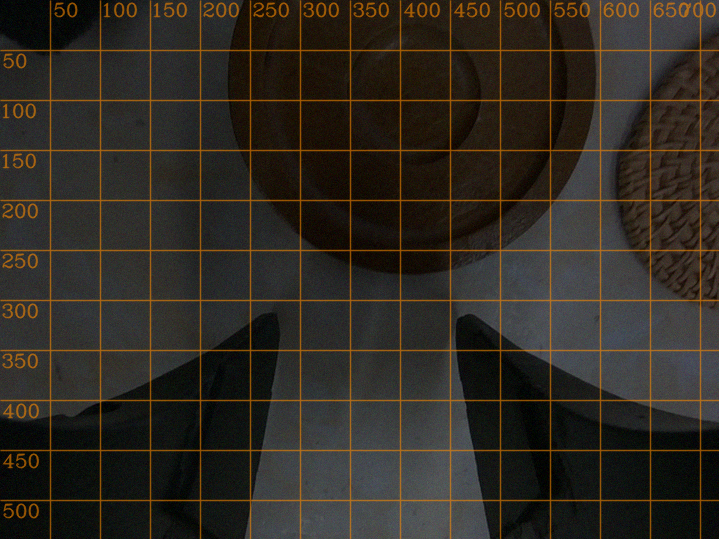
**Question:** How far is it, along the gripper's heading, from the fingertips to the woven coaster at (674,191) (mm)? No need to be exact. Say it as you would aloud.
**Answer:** Thirty-four millimetres

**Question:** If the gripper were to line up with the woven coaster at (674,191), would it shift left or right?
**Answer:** Right

